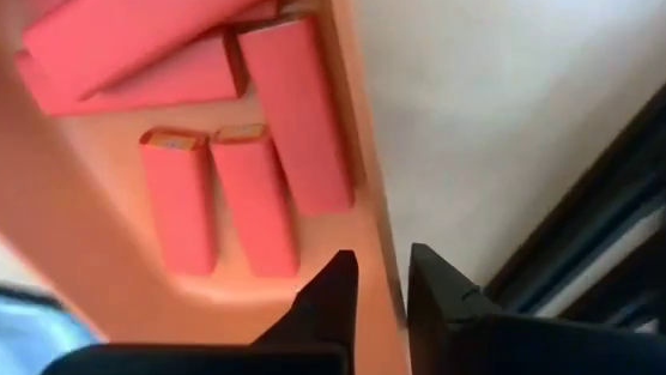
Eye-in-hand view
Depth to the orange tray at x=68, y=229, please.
About 6.2 in.
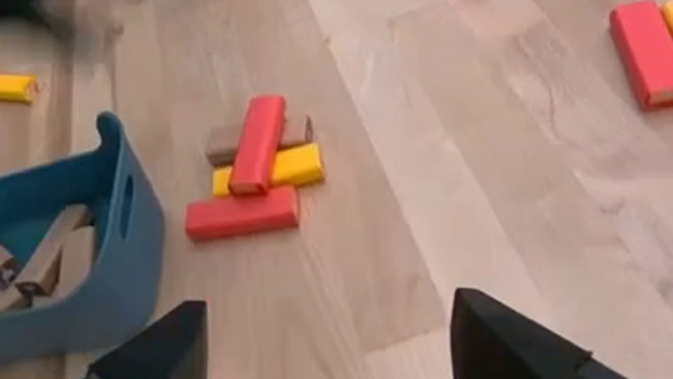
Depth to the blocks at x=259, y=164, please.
About 14.7 in.
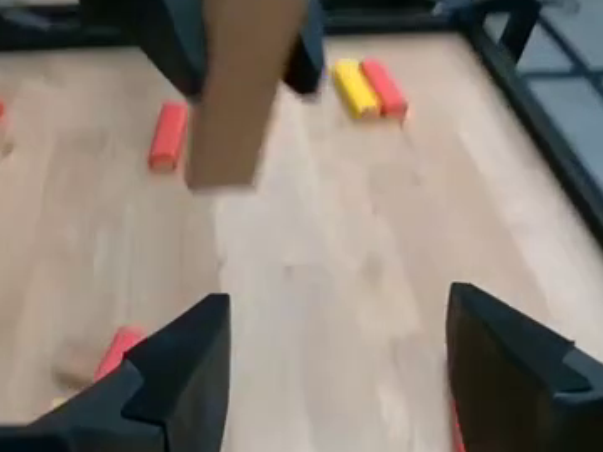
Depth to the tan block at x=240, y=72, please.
About 5.6 in.
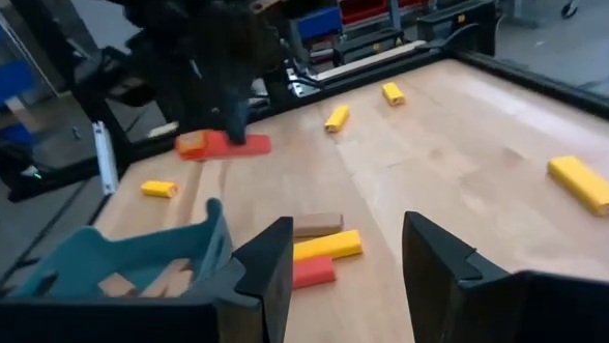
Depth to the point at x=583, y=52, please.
About 93.2 in.
